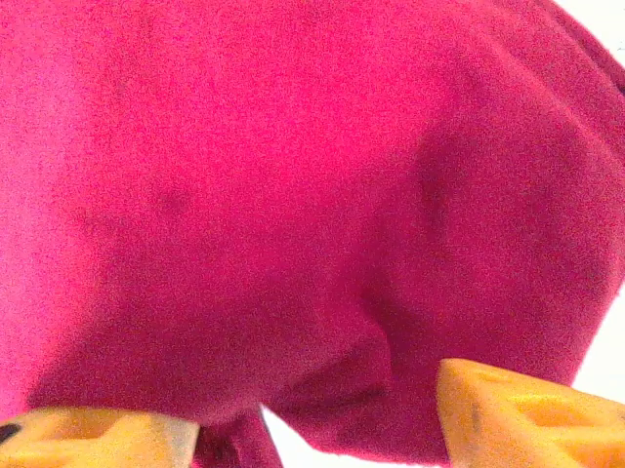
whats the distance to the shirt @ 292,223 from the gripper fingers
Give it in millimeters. 39
